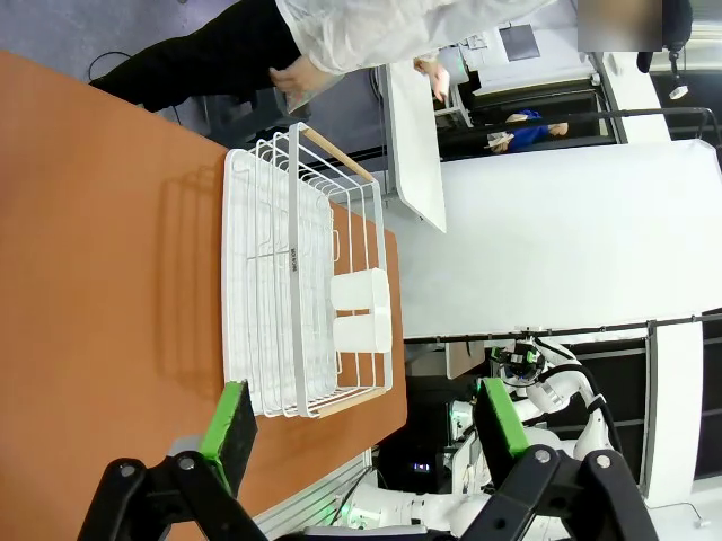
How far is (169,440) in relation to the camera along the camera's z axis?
449mm

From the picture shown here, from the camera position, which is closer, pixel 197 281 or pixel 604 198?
pixel 197 281

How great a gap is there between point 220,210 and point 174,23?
141.3 cm

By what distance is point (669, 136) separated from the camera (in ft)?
10.68

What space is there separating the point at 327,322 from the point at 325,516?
0.52 m

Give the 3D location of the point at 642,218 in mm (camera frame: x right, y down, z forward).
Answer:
(1256, -260, 1508)

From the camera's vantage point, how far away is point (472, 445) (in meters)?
2.20

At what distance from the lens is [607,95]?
428.6 centimetres

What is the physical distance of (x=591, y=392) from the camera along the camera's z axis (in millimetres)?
901

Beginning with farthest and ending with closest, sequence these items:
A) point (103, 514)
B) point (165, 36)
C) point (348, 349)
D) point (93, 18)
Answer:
1. point (165, 36)
2. point (93, 18)
3. point (348, 349)
4. point (103, 514)

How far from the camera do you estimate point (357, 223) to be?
1.02 m

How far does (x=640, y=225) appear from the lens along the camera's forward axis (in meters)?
1.51

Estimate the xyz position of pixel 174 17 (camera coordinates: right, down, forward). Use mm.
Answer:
(-808, -1126, 1397)

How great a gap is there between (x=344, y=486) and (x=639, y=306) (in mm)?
1394

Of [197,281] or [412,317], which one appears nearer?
[197,281]

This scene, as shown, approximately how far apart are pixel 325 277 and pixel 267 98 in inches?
39.86

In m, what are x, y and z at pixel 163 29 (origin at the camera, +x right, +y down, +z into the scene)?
(-0.818, -1.024, 1.341)

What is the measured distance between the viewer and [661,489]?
301.4cm

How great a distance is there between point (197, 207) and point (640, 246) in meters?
1.74

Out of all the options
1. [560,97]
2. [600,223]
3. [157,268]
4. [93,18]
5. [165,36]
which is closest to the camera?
[157,268]

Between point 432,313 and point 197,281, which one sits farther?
point 432,313

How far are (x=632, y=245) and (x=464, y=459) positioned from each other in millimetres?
1417

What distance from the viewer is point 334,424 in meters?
0.82
